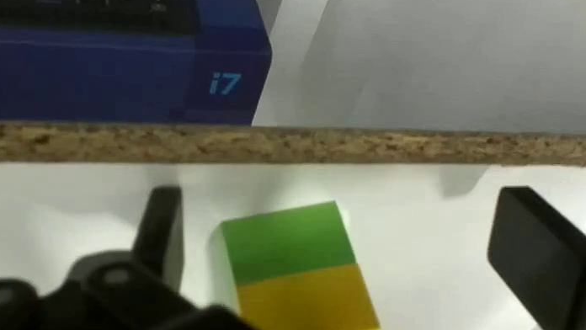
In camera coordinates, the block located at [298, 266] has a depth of sixteen centimetres.
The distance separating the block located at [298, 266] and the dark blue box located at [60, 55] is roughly fifteen centimetres.
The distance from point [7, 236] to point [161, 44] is fourteen centimetres.
